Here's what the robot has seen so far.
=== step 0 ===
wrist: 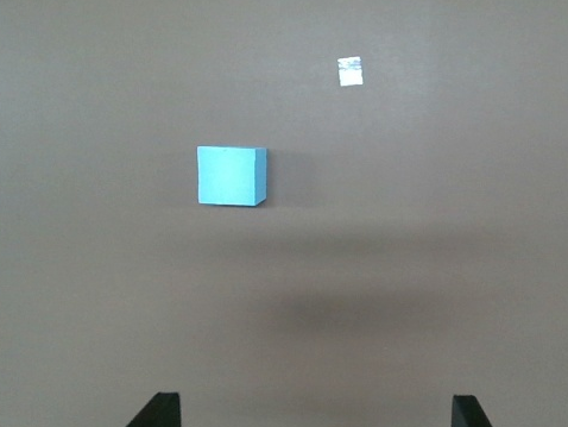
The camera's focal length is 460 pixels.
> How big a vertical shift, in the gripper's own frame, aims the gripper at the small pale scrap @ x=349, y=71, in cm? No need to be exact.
up by 21
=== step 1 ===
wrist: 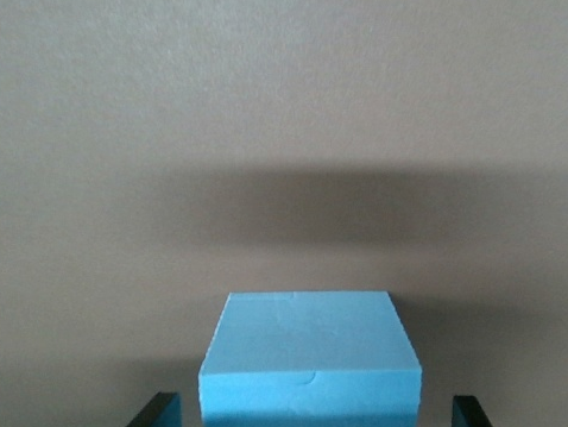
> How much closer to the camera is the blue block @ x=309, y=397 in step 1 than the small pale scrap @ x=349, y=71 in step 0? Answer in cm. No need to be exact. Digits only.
39
